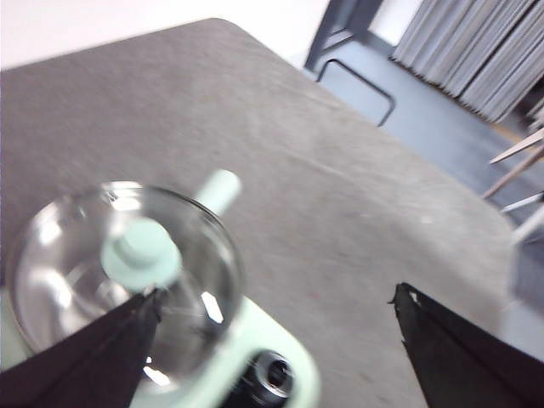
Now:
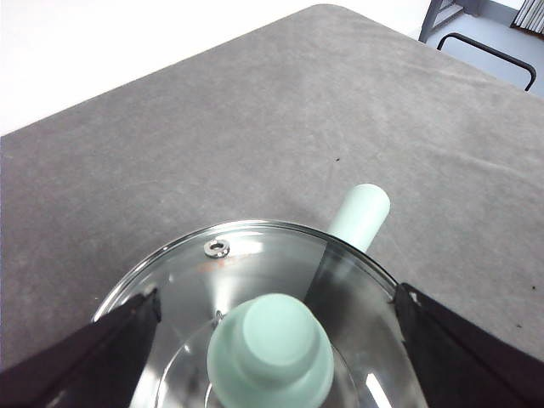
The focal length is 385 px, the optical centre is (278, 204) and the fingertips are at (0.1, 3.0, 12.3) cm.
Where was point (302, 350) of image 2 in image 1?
[158, 249]
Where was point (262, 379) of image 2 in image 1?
[133, 263]
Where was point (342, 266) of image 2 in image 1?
[197, 220]
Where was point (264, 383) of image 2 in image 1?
[135, 266]
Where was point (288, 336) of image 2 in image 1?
[151, 241]
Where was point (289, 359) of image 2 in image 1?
[150, 253]
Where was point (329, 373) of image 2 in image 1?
[174, 264]
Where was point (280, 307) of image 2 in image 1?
[149, 227]
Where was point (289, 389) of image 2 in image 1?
[149, 269]
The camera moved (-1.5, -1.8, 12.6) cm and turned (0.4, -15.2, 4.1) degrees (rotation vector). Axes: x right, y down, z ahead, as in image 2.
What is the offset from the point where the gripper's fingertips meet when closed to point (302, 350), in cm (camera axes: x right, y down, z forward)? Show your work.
In image 1: (158, 249)
Lens distortion: small
With the camera's turn undone = (158, 249) rotated by (-0.4, 15.2, -4.1) degrees = (267, 254)
Shift in y = 254 − 350 = -96 px
Pixels from centre = 254 − 204 = 50 px
Depth = (focal length × move down − pixels from centre × move ahead) ÷ shift = (385 × (-1.8) − 50 × 12.6) ÷ (-96) = (-693 − 630) ÷ (-96) = -1323 ÷ (-96) = 13.8 cm
Right of the camera = (x − centre x) × depth ÷ focal length = (302 − 278) × 13.8 ÷ 385 = 0.9 cm
Down from the camera = (y − centre y) × depth ÷ focal length = (350 − 204) × 13.8 ÷ 385 = 5.2 cm
Offset = (right, down, depth) − fingertips = (0.9, 5.2, 13.8) − (0.1, 3.0, 12.3) = (0.8, 2.2, 1.5) cm
Between the fingers? no
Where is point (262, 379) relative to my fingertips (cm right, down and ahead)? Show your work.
In image 1: (133, 263)
Lens distortion: small
With the camera's turn undone = (133, 263) rotated by (-0.4, 15.2, -4.1) degrees = (245, 268)
Shift in y = 268 − 379 = -111 px
Pixels from centre = 268 − 204 = 64 px
Depth = (focal length × move down − pixels from centre × move ahead) ÷ shift = (385 × (-1.8) − 64 × 12.6) ÷ (-111) = (-693 − 806.4) ÷ (-111) = -1499.4 ÷ (-111) = 13.5 cm
Right of the camera = (x − centre x) × depth ÷ focal length = (262 − 278) × 13.5 ÷ 385 = -0.6 cm
Down from the camera = (y − centre y) × depth ÷ focal length = (379 − 204) × 13.5 ÷ 385 = 6.1 cm
Offset = (right, down, depth) − fingertips = (-0.6, 6.1, 13.5) − (0.1, 3.0, 12.3) = (-0.7, 3.1, 1.2) cm
Between the fingers? no
